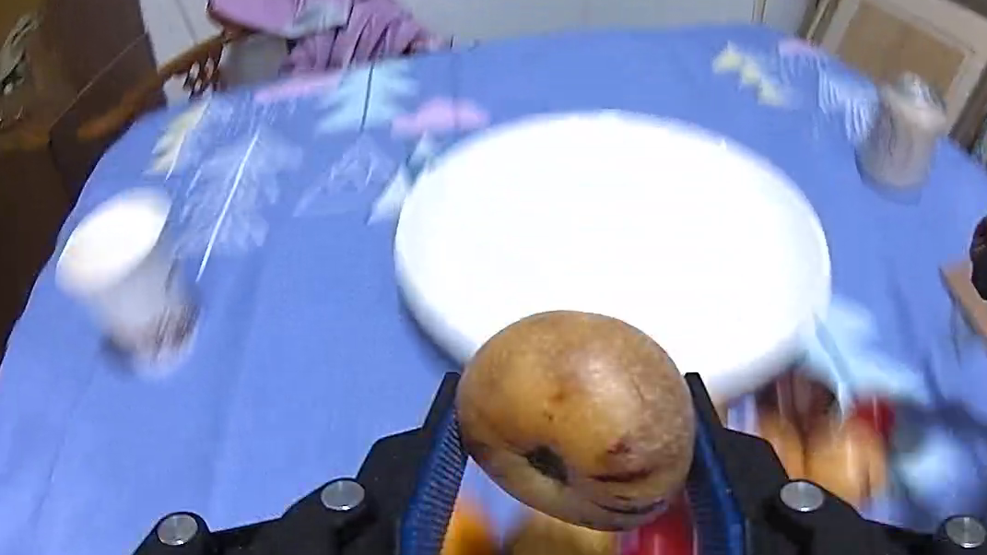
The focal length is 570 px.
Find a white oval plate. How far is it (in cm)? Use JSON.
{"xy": [611, 240], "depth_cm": 36.2}
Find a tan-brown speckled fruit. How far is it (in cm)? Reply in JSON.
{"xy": [573, 415], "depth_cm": 9.1}
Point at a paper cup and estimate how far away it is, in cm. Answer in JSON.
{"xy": [123, 267], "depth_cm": 22.3}
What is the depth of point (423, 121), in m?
0.486
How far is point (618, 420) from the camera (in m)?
0.089
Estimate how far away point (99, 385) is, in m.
0.247
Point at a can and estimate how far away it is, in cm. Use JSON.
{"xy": [901, 135], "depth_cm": 40.2}
